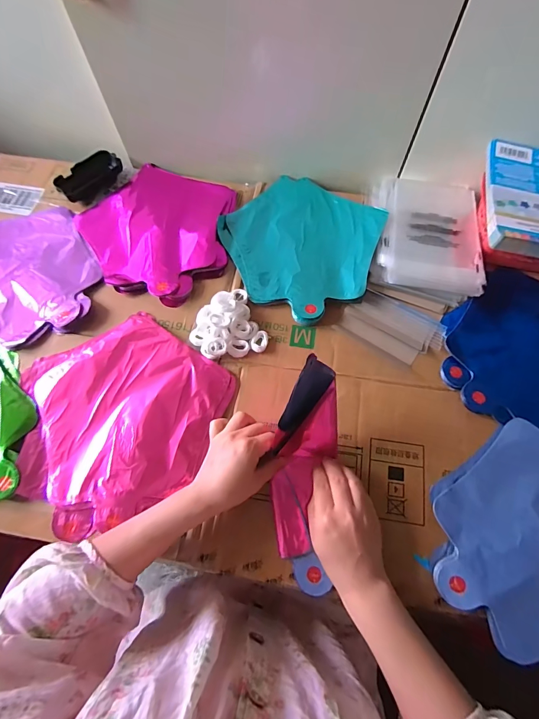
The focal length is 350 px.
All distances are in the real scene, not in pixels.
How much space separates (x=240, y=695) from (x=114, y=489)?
23.1cm

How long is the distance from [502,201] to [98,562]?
61.8 cm

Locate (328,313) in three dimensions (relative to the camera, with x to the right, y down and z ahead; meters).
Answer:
(0.083, -0.065, 0.493)

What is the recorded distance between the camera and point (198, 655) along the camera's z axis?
290mm

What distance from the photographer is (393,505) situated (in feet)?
1.354

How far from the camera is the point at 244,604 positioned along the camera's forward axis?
47.5 cm

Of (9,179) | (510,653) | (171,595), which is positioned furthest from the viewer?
(9,179)

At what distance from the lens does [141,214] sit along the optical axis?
572mm

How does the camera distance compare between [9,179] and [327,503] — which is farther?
[9,179]

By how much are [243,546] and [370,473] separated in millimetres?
170

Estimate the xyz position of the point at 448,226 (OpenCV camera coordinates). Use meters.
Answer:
(0.274, -0.204, 0.542)

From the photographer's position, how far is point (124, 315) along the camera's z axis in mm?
508

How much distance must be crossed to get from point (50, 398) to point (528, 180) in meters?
0.701

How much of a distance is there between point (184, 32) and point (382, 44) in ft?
1.042

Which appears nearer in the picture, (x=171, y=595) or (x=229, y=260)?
(x=171, y=595)

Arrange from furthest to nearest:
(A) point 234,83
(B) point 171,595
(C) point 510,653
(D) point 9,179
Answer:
1. (D) point 9,179
2. (A) point 234,83
3. (B) point 171,595
4. (C) point 510,653

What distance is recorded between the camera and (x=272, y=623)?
0.431 meters

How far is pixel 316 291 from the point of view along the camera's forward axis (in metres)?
0.500

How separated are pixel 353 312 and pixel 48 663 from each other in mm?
478

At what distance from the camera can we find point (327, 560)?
363 millimetres

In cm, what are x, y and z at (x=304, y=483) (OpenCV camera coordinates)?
(4.1, 14.7, 42.0)

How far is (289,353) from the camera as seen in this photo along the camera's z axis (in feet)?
1.590

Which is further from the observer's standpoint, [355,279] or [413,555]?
[355,279]
